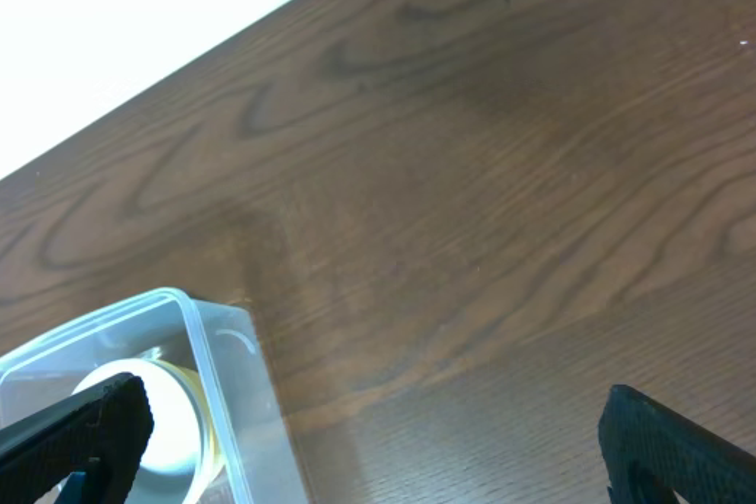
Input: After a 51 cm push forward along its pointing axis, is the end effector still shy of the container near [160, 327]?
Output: no
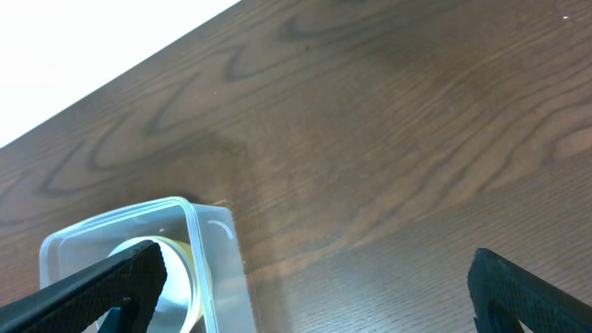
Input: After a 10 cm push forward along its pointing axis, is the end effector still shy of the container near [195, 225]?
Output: yes
